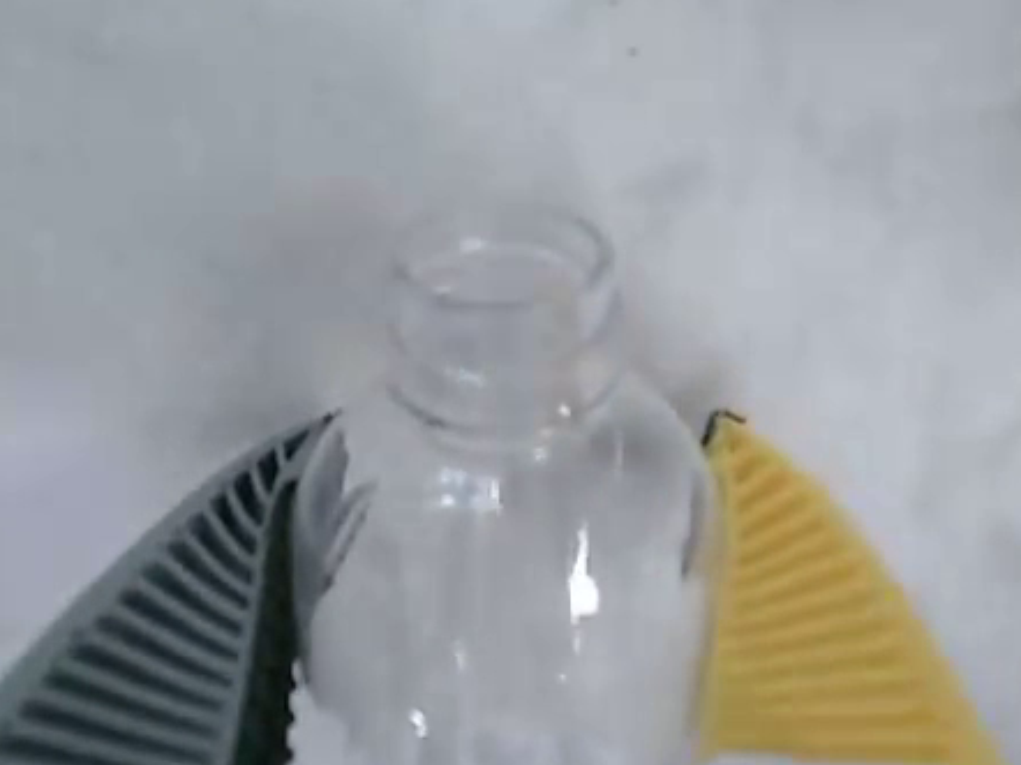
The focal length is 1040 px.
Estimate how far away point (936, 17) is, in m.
0.110
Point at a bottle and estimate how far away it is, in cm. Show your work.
Position in the image: (502, 516)
Edge pixels: (296, 523), (710, 523)
Size in the image = 710 - 296 = 414 px
Real size ~ 4.3 cm
Depth = focal length * real size / size in the image = 1040 * 4.3 / 414 = 10.8 cm
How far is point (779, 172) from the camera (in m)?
0.118
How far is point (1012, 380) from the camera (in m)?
0.128
